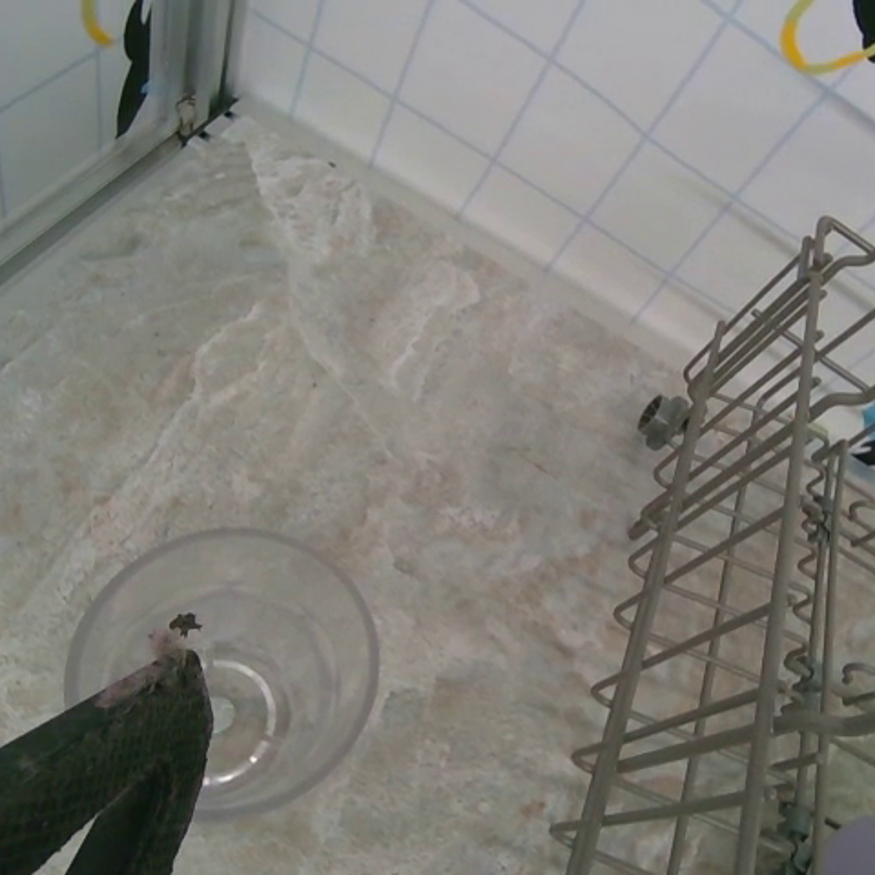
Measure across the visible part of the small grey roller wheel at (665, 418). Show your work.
Actual size ≈ 3.3 cm
Opposite edges: (646, 438), (684, 399)
Size in the image = sqrt((684 - 646)^2 + (438 - 399)^2) = 54 px
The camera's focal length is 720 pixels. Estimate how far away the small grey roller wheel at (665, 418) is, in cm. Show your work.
Depth = focal length * actual size / size in the image = 720 * 3.3 / 54 = 44.0 cm
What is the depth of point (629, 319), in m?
0.539
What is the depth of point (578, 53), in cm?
41.2
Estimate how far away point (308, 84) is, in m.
0.469
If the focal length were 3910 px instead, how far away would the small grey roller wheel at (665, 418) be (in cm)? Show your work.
Depth = focal length * actual size / size in the image = 3910 * 3.3 / 54 = 238.9 cm
